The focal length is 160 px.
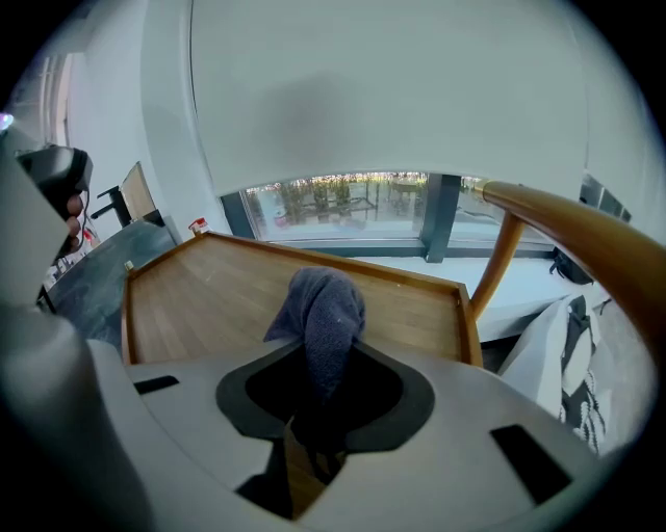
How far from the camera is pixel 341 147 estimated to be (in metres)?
0.404

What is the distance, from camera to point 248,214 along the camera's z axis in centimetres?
75.2

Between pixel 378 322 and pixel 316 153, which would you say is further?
pixel 316 153

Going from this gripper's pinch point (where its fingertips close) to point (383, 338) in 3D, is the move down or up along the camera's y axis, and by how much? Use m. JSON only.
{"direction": "down", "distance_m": 0.022}

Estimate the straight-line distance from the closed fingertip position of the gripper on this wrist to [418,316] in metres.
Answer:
0.108

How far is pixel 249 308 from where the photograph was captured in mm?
179

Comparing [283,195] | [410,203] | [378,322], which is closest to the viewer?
[378,322]

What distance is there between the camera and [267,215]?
927 millimetres

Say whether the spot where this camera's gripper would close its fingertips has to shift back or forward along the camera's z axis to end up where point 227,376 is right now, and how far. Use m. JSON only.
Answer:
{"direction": "back", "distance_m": 0.060}

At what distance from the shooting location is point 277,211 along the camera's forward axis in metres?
0.962

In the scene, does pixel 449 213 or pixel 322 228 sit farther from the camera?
pixel 322 228

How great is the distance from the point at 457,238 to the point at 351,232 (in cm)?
54.7

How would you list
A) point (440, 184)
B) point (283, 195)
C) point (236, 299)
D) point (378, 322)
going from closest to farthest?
point (378, 322), point (236, 299), point (440, 184), point (283, 195)

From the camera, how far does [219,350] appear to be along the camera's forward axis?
127mm

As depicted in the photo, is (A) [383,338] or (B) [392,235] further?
(B) [392,235]

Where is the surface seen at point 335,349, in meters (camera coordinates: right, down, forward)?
(0.002, 0.053, 0.084)

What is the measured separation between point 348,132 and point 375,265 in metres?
0.413

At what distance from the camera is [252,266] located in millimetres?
259

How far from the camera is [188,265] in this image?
280 mm

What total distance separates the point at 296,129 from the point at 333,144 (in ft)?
0.421

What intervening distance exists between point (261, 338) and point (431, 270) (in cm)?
64.1

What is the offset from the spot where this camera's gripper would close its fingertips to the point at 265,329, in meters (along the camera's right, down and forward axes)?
(-0.065, 0.023, 0.045)

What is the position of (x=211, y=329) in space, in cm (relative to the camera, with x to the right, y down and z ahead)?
(-14.3, 8.3, 14.8)

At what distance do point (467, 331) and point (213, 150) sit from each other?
829mm

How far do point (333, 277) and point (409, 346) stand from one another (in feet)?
0.322

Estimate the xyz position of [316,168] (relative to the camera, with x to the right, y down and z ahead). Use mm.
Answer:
(-51, -288, 450)

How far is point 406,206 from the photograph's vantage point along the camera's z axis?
743 millimetres
